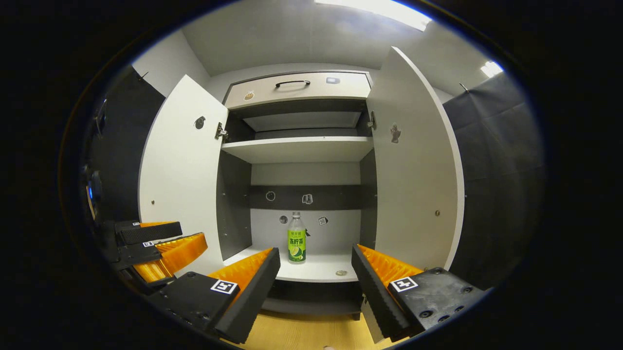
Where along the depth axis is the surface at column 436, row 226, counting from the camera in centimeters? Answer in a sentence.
The z-distance from the camera to the surface at column 436, row 226 is 14.0 cm.
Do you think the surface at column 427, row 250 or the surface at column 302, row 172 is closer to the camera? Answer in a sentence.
Looking at the surface at column 427, row 250 and the surface at column 302, row 172, what sits nearer the lens is the surface at column 427, row 250.
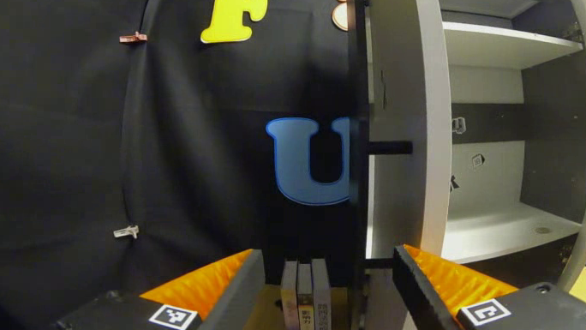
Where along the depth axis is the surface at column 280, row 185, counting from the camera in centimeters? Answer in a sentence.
The z-distance from the camera to the surface at column 280, row 185 is 88.1 cm.
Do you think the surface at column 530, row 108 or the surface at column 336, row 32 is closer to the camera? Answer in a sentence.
Looking at the surface at column 530, row 108 and the surface at column 336, row 32, what sits nearer the lens is the surface at column 530, row 108.
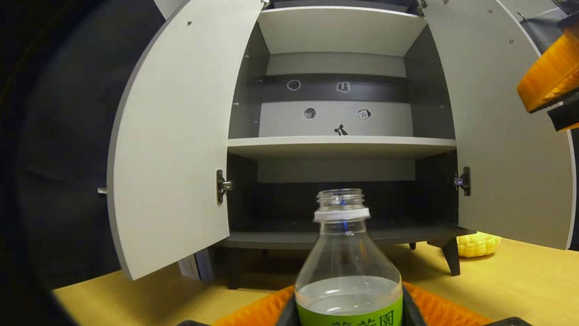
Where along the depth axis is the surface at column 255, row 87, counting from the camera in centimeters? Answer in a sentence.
The z-distance from the camera to the surface at column 255, row 87 is 63.8 cm.
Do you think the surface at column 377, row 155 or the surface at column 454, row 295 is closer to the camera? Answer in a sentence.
Looking at the surface at column 377, row 155 and the surface at column 454, row 295, what sits nearer the lens is the surface at column 454, row 295.
